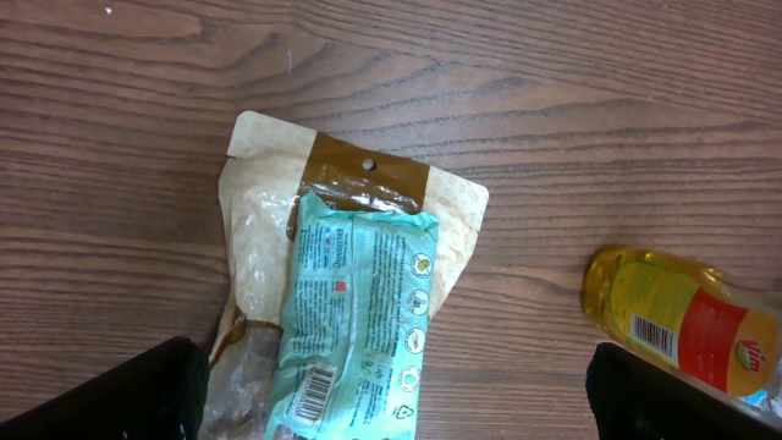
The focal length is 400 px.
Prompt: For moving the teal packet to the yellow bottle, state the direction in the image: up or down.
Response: up

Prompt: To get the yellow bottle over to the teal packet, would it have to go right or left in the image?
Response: left

